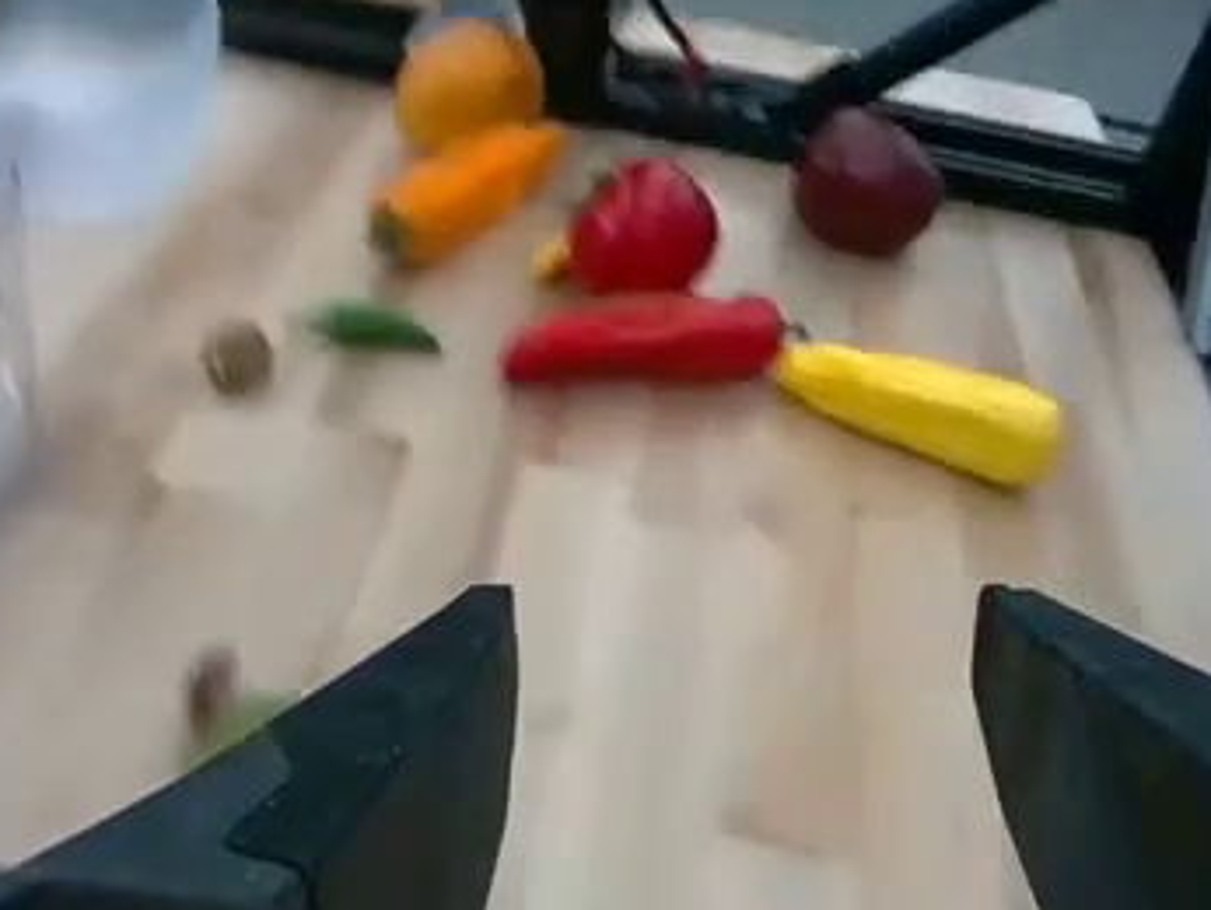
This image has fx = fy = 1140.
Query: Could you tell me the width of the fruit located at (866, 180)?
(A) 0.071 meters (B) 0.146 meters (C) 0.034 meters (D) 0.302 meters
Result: (A) 0.071 meters
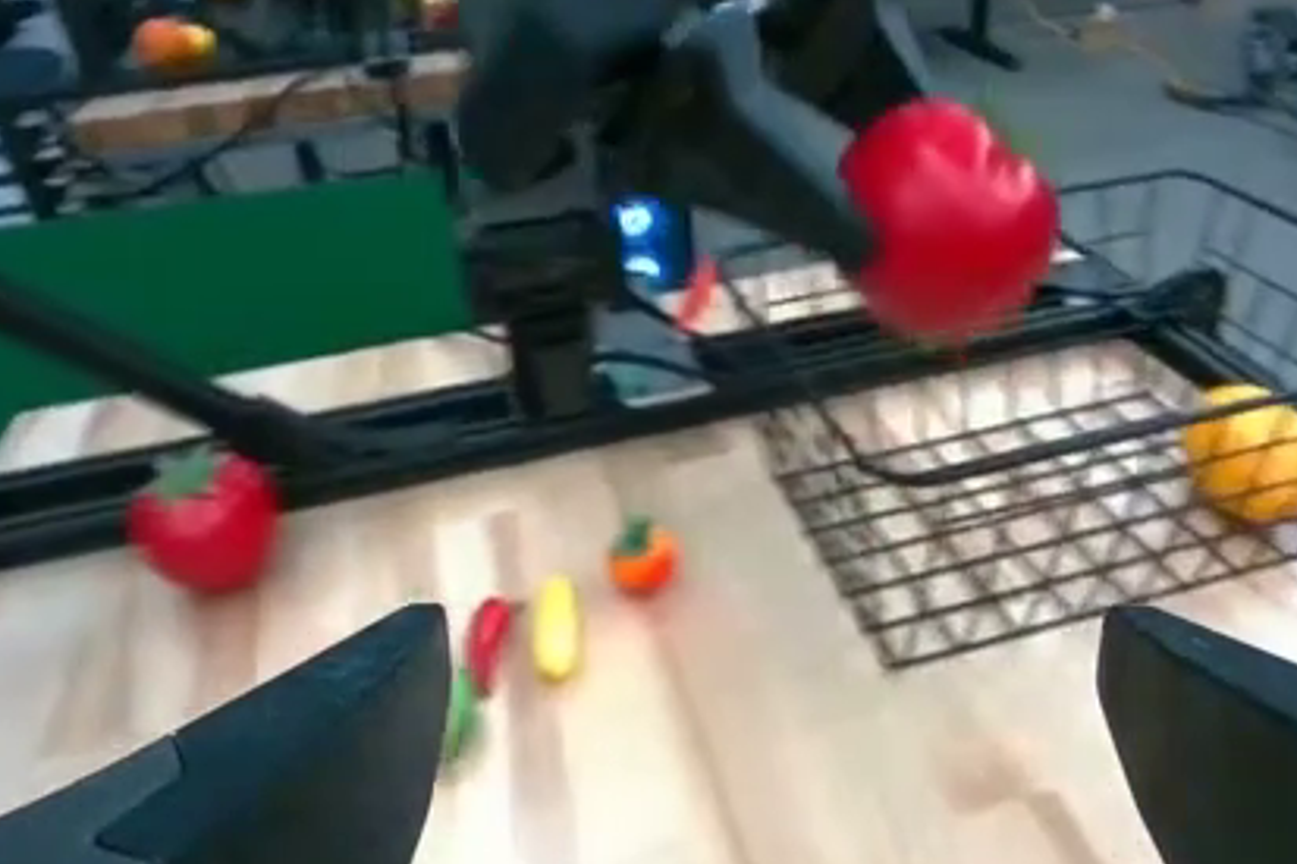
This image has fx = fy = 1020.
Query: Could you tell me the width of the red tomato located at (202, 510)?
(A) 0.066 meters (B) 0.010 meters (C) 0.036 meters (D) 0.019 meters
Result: (A) 0.066 meters
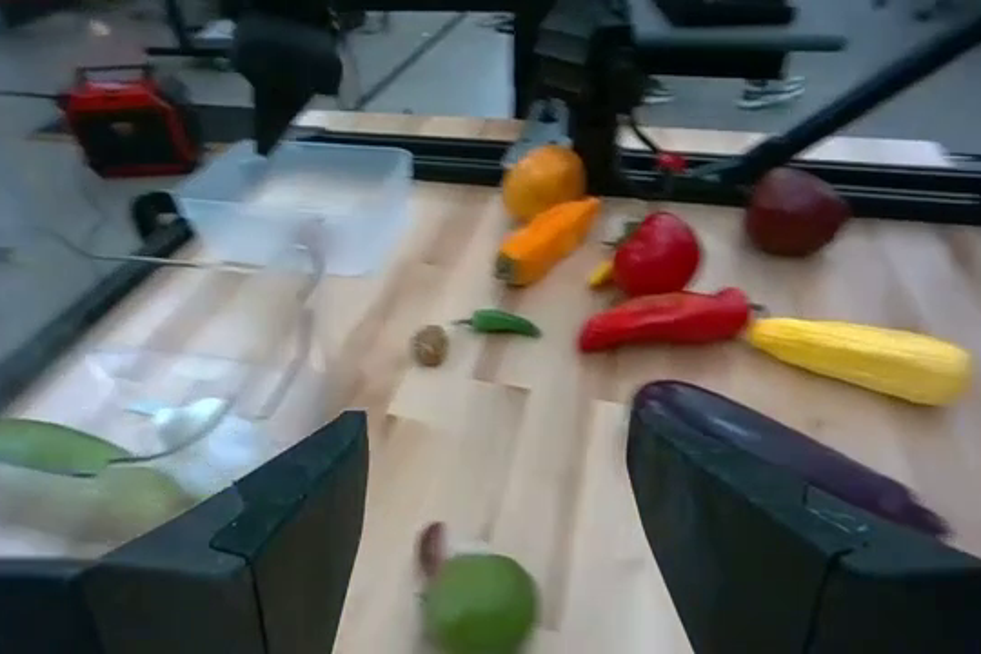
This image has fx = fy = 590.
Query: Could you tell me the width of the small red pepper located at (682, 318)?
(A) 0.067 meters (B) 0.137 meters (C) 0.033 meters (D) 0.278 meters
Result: (C) 0.033 meters
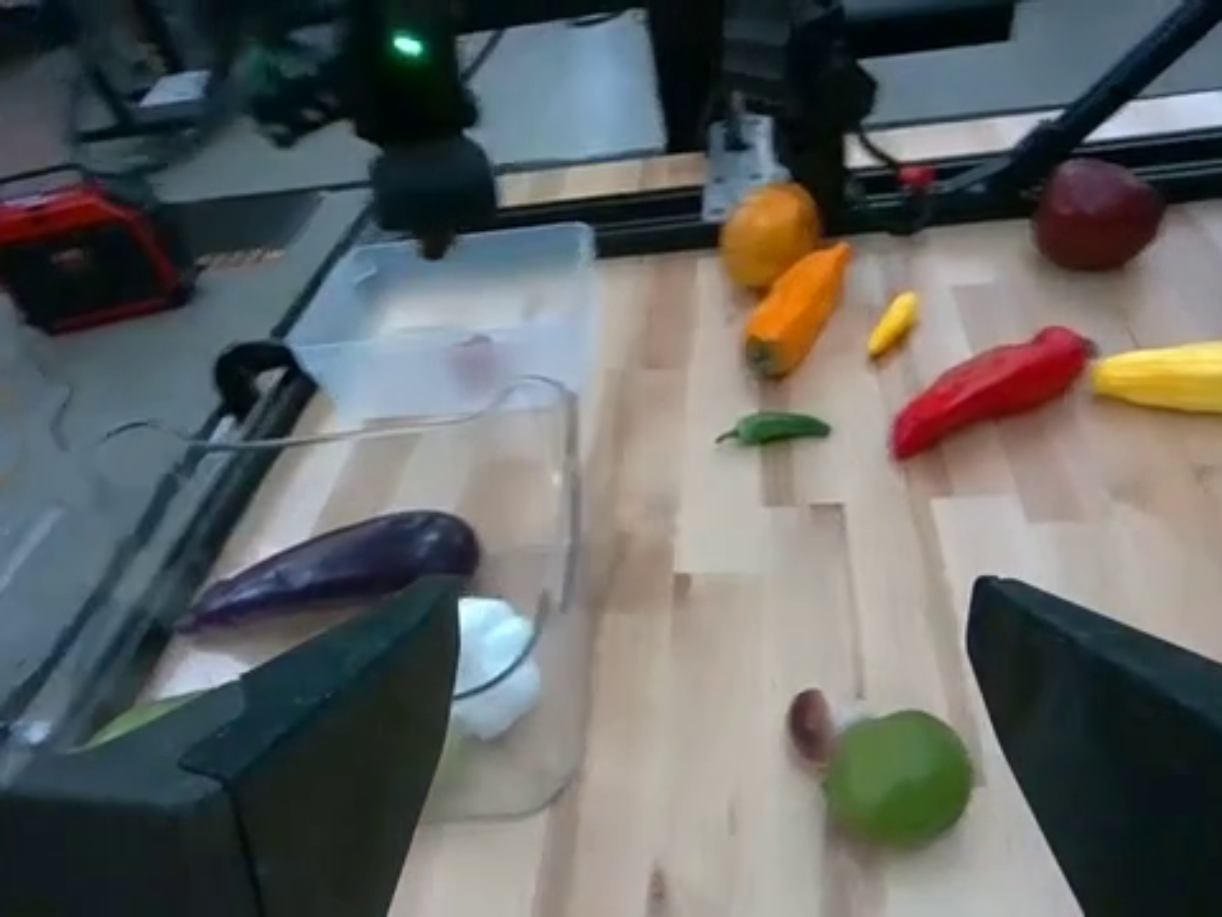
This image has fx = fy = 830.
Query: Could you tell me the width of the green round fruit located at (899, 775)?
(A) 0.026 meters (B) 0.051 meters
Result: (B) 0.051 meters
